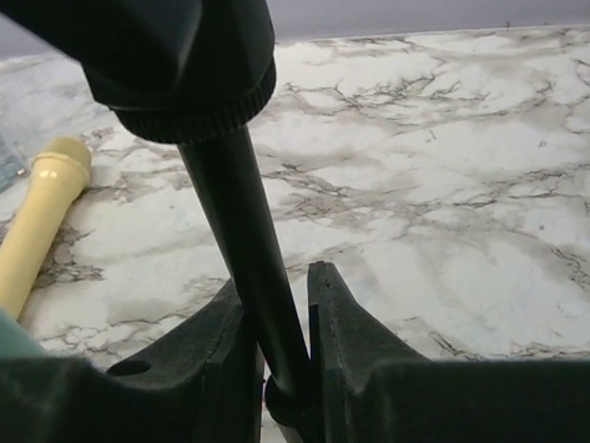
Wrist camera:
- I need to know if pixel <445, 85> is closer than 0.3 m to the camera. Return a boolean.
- false
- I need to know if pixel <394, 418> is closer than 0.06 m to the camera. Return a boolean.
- true
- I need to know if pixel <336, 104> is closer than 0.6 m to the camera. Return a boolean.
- true
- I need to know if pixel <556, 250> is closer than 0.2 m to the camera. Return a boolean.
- false
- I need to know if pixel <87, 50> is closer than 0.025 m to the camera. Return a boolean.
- false
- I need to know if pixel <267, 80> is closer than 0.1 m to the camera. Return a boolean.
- true
